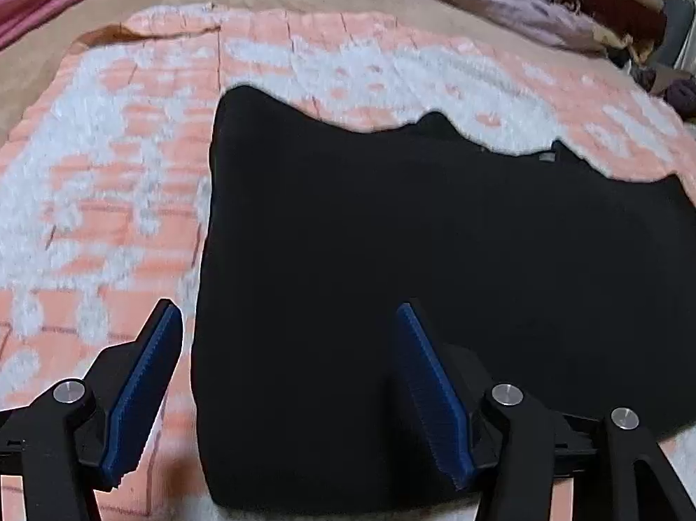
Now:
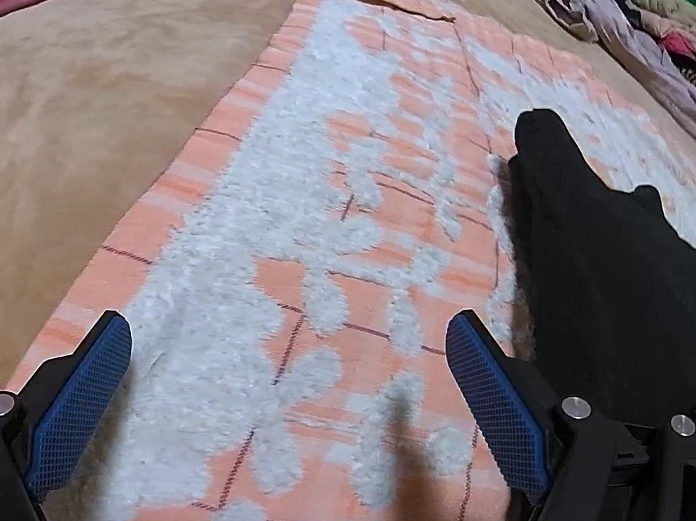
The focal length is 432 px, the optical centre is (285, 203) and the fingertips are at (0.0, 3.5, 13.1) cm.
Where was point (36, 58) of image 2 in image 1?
out of view
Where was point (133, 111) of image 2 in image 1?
out of view
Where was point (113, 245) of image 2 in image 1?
out of view
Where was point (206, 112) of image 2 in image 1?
out of view
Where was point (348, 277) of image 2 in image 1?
[46, 291]
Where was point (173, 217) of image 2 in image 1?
out of view
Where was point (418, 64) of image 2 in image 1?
[160, 86]
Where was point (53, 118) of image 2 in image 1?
out of view
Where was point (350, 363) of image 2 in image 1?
[45, 357]
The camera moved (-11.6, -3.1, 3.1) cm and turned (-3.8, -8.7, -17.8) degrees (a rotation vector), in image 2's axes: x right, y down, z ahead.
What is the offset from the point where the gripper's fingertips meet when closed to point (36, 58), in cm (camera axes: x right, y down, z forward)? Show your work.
Same point in image 1: out of view, so can't triangulate
Depth by eye ≈ 21.8 cm
Right of the camera ≈ -15.0 cm
Down from the camera ≈ -8.8 cm
From the fingertips = (right, down, depth) - fingertips = (-15.0, -8.8, 21.8) - (0.0, 3.5, 13.1) = (-15.0, -12.3, 8.7) cm
Between the fingers? no
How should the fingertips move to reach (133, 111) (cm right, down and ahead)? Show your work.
Same point in image 1: out of view, so can't triangulate
Depth by eye ≈ 20.0 cm
Right of the camera ≈ -7.5 cm
Down from the camera ≈ -4.6 cm
From the fingertips = (right, down, depth) - fingertips = (-7.5, -4.6, 20.0) - (0.0, 3.5, 13.1) = (-7.5, -8.1, 6.9) cm
Between the fingers? no
